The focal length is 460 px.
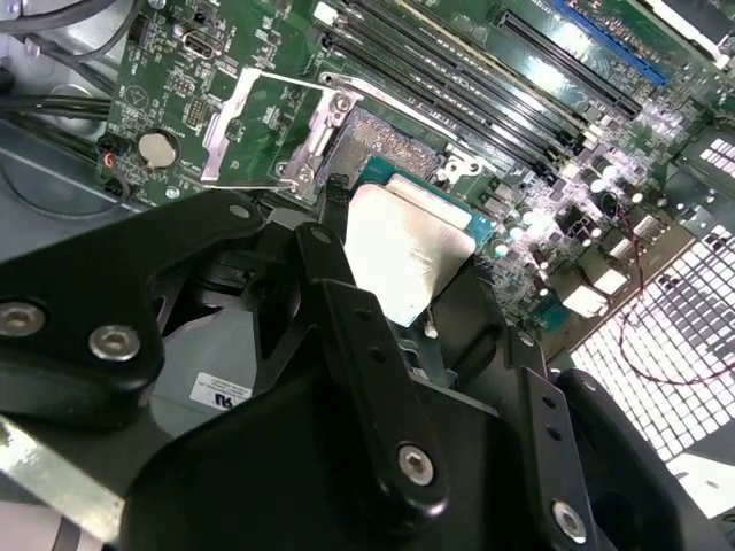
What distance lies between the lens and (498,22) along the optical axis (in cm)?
21.1

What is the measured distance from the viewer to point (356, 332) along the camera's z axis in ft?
0.260

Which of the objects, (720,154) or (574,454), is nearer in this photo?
(574,454)

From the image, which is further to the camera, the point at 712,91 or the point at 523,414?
the point at 712,91

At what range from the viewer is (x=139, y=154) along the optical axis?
0.847 feet

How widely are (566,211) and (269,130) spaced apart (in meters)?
0.181

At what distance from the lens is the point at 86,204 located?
0.835 ft

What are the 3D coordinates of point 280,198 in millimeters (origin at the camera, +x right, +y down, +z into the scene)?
(-50, -45, 272)

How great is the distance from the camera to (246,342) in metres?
0.240

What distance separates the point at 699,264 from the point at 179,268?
26.4 cm

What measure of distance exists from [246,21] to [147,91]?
6.6 centimetres

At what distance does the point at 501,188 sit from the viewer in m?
0.260

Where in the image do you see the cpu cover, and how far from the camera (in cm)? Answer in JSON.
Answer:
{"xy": [262, 127], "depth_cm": 24.9}

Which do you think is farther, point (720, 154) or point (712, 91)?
point (720, 154)

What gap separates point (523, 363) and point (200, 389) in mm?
152

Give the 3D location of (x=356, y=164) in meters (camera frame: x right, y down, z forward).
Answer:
(-0.005, -0.061, 0.257)

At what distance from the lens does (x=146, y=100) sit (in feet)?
0.794

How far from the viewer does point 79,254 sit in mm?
71
